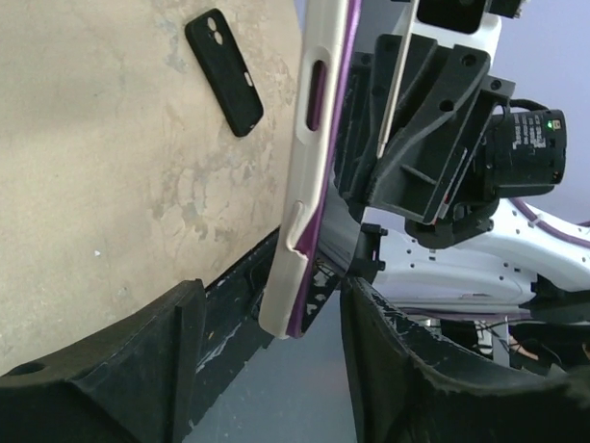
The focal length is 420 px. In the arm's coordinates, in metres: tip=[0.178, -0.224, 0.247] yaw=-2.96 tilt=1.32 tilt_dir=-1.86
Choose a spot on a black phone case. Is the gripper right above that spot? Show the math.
Black phone case: pixel (219, 58)
Where the gripper would land: (274, 285)
Offset right in the image ≈ 0.227 m, ignoring height (the point only appears left of the landing spot because of the viewpoint)
Offset up in the image ≈ 0.291 m
Image right, in the arm's axes = (cos(yaw), sin(yaw)) = (cos(-2.96), sin(-2.96)) = (-0.984, -0.181)
Image up, in the arm's axes = (-sin(yaw), cos(yaw)) = (0.181, -0.984)
Move = offset right × image right + offset up × image up = 0.227 × (-0.984, -0.181) + 0.291 × (0.181, -0.984) = (-0.171, -0.327) m
New position = tip + move = (0.178, -0.224) + (-0.171, -0.327) = (0.007, -0.551) m
Length of the move = √((-0.171)² + (-0.327)²) = 0.369 m
Lined up (within 0.02 m)? 0.369 ≥ 0.02, so no
